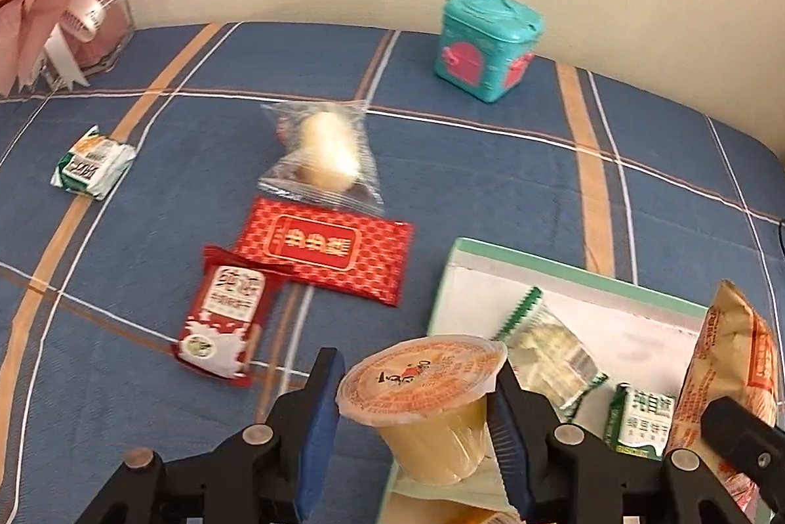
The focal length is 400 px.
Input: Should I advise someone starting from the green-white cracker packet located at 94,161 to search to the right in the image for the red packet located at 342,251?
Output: yes
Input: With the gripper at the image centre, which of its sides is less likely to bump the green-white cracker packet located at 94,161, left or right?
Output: right
